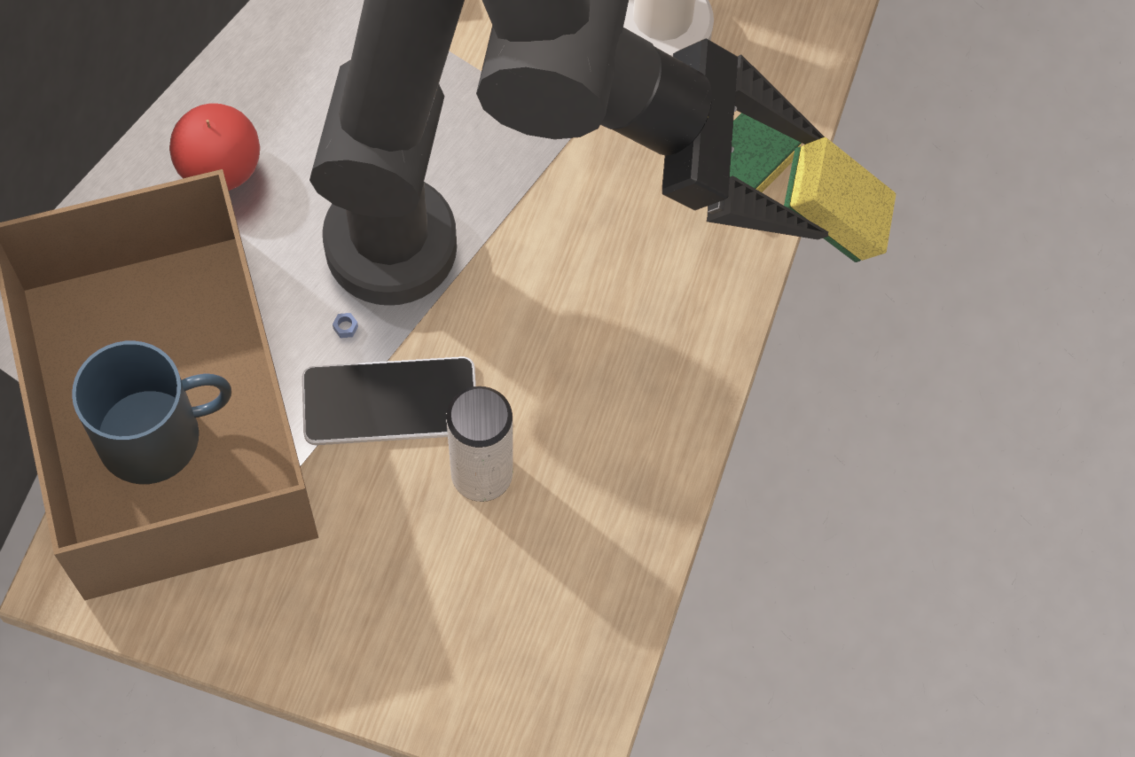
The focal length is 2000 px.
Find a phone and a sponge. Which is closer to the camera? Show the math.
Phone: pixel (381, 399), depth ≈ 173.4 cm
Sponge: pixel (841, 199), depth ≈ 155.6 cm
Depths: 155.6 < 173.4
Answer: sponge
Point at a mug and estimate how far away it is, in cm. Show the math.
Position in the image: (136, 404)
Edges: (79, 368), (197, 444)
Size in the image = sqrt((197 - 79)^2 + (444 - 368)^2) = 140 px
Physical size ≈ 12.0 cm
Distance from the camera = focal length * physical size / size in the image = 2000 * 12.0 / 140 = 171.4 cm
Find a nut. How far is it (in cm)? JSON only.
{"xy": [345, 318], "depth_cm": 176.7}
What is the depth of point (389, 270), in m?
1.754
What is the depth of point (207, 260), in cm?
179.0
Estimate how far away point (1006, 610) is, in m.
2.595
